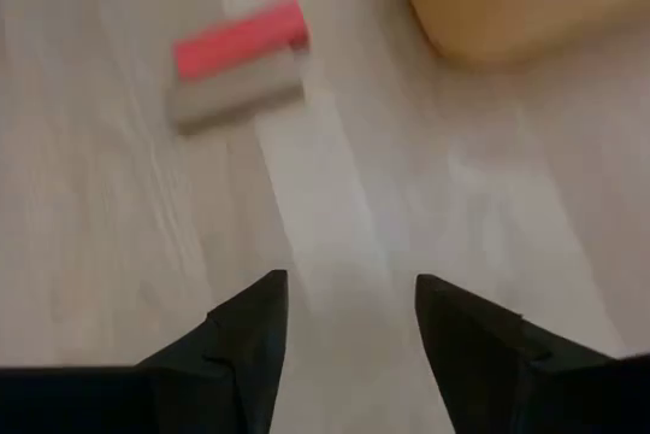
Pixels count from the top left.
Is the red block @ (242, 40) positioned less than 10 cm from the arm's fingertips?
nope

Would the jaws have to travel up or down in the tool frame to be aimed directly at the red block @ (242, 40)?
up

